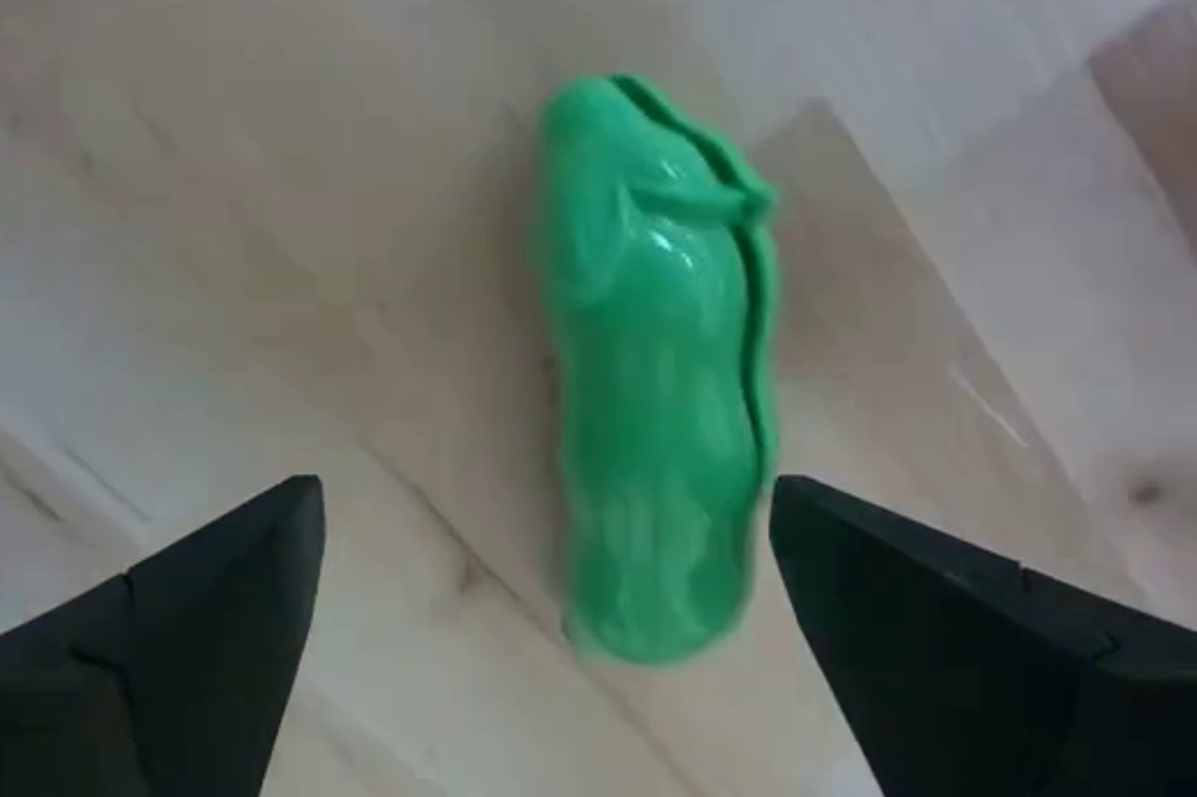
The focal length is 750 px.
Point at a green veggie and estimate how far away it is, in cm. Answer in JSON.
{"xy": [659, 372], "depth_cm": 9.4}
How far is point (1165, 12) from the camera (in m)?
0.105
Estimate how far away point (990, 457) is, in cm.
13.1
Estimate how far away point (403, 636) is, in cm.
14.6
